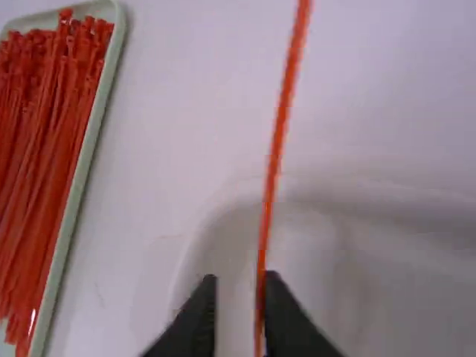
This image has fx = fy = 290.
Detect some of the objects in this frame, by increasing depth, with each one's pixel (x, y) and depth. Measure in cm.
white plastic tray: [385, 268]; 13.3 cm
white plastic tray: [109, 10]; 27.4 cm

